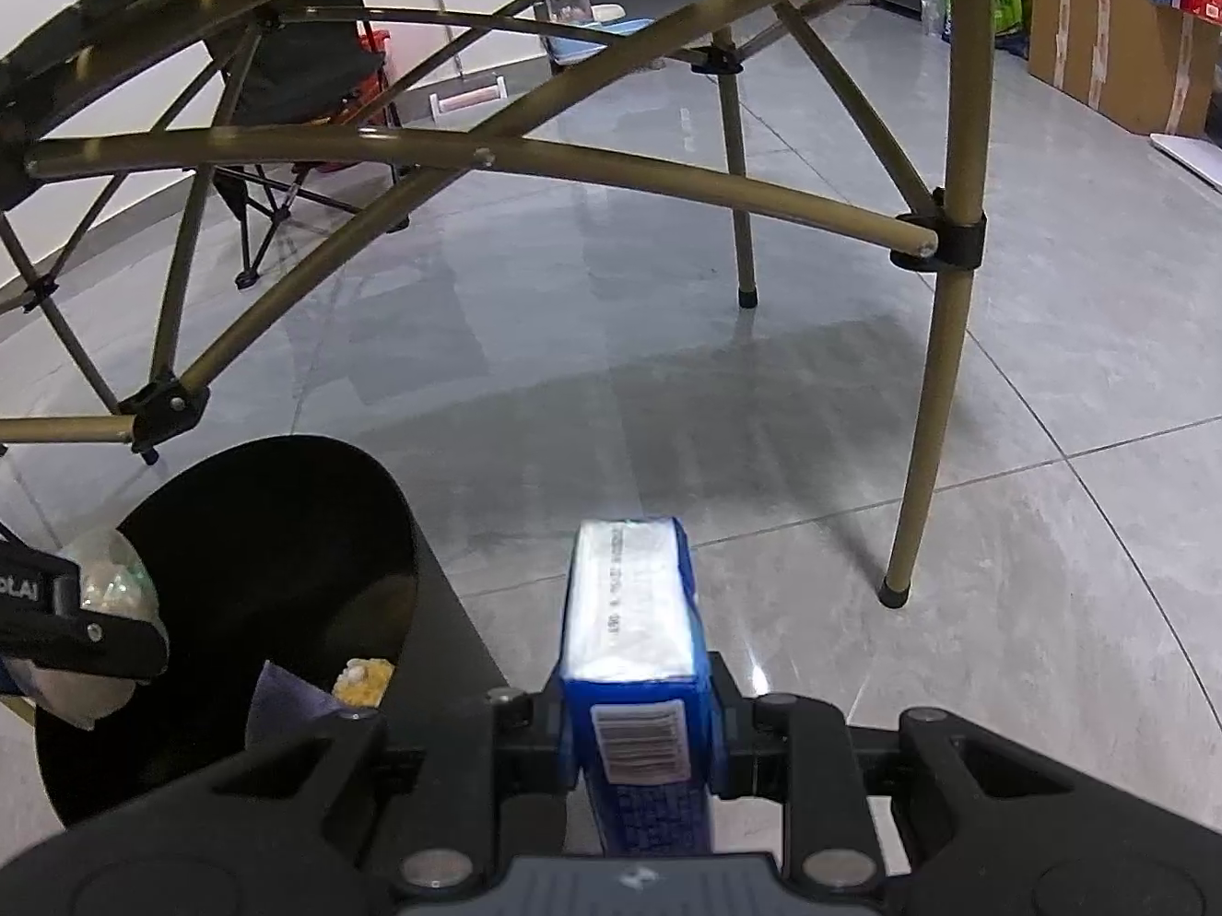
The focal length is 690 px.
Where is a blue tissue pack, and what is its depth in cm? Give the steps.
Position in the image: (631, 666)
Opposite edges: (564, 690), (709, 685)
Apparent size = √((709 - 564)² + (690 - 685)²) = 145 px
Real size ≈ 2.2 cm
Distance from the camera = focal length × real size / apparent size = 690 × 2.2 / 145 = 10.5 cm
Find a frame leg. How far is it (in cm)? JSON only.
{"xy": [969, 100], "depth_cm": 22.8}
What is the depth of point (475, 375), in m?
0.766
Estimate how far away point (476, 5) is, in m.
1.387
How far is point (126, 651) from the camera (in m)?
0.136
